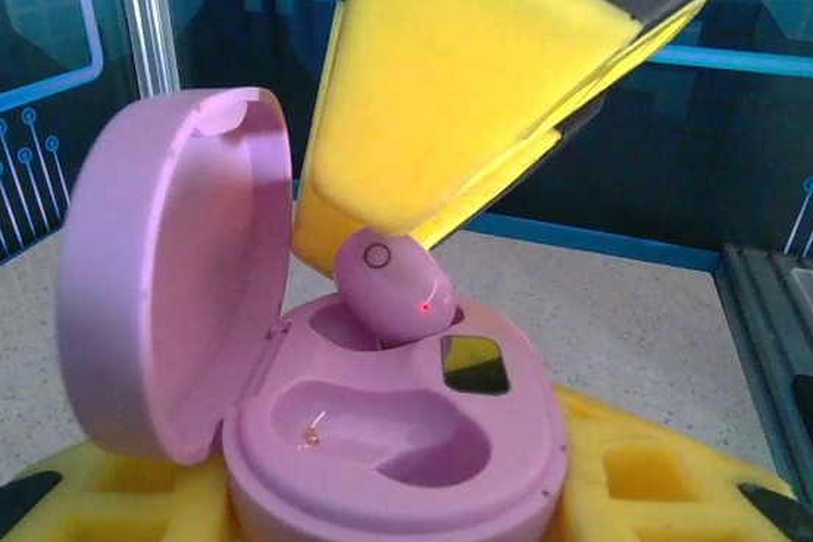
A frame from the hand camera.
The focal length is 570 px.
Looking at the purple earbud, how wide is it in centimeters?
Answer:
1.9 cm.
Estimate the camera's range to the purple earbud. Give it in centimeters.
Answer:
8.3 cm.
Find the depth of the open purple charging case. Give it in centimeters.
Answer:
6.5 cm.
